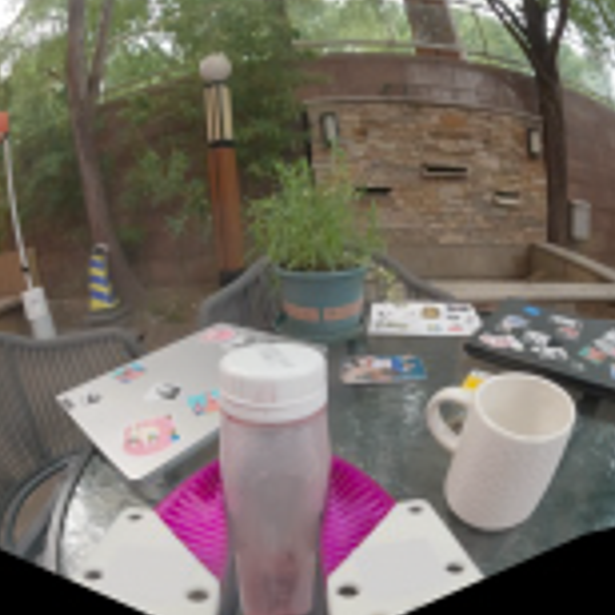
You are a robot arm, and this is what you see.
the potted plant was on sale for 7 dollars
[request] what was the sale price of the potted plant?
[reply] the potted plant was on sale for 7 dollars.
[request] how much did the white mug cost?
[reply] i can't tell the mug's price from a photo.
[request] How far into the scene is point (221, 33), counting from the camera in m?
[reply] 2.25 m
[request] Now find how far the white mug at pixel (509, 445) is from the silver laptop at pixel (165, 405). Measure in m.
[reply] 0.33 m
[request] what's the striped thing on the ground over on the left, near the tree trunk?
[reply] a blue and yellow cone
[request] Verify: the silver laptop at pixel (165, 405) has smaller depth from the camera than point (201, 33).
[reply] Yes
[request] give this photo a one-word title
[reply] patio
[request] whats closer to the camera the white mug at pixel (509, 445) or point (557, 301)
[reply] The white mug at pixel (509, 445)
